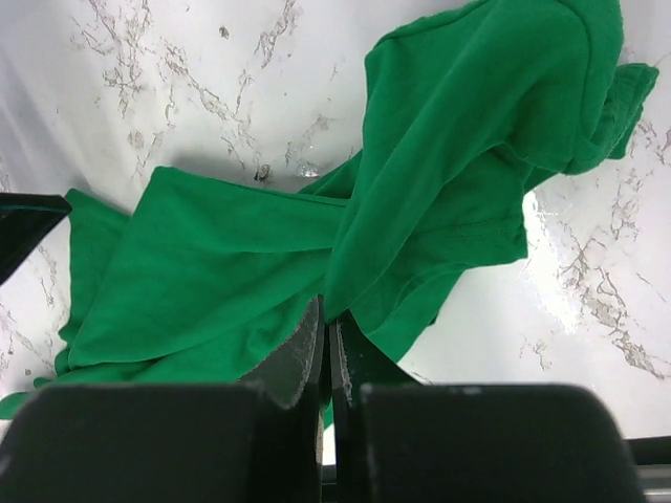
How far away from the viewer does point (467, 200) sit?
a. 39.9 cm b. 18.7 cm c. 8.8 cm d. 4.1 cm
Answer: b
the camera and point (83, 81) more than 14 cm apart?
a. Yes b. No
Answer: a
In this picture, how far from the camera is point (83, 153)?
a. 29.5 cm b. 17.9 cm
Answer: a
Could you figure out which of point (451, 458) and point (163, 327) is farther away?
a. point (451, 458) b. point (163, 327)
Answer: b
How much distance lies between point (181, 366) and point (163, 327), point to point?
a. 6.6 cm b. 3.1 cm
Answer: b
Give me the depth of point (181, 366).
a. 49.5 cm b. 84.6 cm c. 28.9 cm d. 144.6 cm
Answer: c
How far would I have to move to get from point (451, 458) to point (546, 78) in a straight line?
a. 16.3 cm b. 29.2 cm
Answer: a
